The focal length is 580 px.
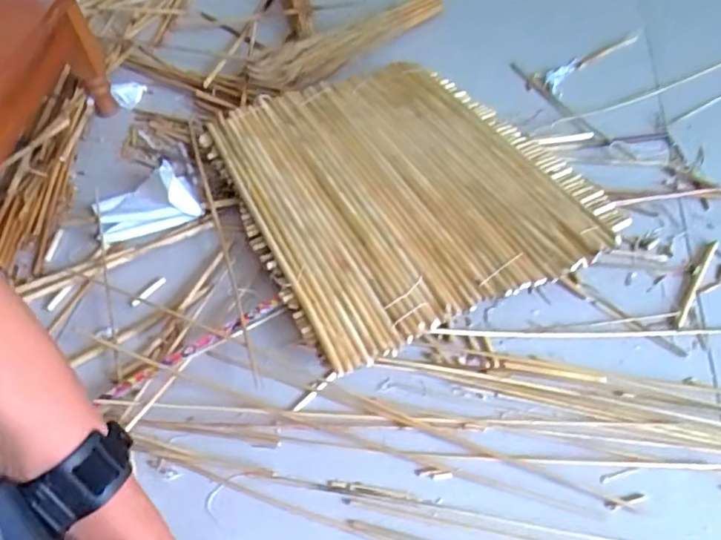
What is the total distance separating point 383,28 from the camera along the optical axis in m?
1.038

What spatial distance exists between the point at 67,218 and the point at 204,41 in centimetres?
45.4

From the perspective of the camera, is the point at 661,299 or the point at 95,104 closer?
the point at 661,299

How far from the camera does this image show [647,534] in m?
0.555

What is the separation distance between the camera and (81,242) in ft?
2.679

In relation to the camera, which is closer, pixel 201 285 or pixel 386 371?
pixel 386 371

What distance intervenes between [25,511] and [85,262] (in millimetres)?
520

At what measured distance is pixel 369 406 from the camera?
0.647m

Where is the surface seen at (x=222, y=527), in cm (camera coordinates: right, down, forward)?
(-13.8, 25.7, 58.1)

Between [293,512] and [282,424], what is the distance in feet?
0.297

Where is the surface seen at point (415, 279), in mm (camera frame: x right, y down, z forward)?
(65, 11, 694)

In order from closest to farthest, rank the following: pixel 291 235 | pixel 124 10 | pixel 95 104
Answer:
pixel 291 235 → pixel 95 104 → pixel 124 10

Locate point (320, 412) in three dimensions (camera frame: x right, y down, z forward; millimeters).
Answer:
(-45, 159, 651)

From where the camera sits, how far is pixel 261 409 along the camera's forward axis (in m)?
0.647

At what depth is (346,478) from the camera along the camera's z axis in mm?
606

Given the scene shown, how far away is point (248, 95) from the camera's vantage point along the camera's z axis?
38.11 inches

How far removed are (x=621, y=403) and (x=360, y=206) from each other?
0.392 metres

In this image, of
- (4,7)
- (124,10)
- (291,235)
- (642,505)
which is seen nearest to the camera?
(642,505)

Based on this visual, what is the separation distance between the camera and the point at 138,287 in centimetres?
76.4

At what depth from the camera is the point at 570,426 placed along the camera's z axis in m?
0.623

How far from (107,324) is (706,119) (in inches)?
38.16

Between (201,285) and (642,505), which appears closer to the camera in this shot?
(642,505)

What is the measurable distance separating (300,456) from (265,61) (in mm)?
628
